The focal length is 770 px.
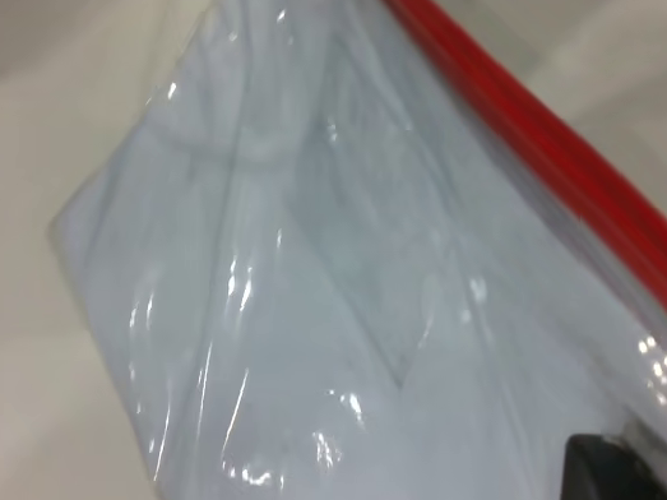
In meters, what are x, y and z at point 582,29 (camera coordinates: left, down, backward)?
(-0.080, -0.071, -0.256)

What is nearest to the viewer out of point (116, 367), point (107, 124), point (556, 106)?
point (556, 106)

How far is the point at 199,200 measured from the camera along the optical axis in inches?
11.76

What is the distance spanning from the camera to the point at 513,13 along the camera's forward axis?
272 mm

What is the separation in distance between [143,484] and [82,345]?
7.4 centimetres

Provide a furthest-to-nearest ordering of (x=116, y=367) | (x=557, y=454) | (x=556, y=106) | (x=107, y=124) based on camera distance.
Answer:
(x=107, y=124)
(x=116, y=367)
(x=556, y=106)
(x=557, y=454)

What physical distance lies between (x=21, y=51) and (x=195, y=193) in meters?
0.198

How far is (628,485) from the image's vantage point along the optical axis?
10.4 cm

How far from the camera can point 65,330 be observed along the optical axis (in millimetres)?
342

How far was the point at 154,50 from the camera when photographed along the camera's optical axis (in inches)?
14.74

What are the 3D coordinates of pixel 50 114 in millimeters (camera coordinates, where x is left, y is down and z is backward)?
(145, -70, -403)

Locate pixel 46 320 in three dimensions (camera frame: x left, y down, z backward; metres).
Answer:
(0.130, 0.032, -0.352)

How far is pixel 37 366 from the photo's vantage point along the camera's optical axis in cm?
34.5

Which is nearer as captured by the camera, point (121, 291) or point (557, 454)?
point (557, 454)

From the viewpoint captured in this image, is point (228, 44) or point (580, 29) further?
point (228, 44)

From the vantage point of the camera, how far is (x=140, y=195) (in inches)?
13.15

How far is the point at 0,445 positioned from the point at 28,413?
2.0cm

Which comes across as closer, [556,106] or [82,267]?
[556,106]

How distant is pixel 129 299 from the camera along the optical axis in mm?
314

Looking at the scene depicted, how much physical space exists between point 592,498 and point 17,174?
366 mm

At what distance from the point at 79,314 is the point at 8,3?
0.221m

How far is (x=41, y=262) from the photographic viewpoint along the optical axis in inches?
14.48

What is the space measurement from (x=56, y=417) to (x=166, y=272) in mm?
85
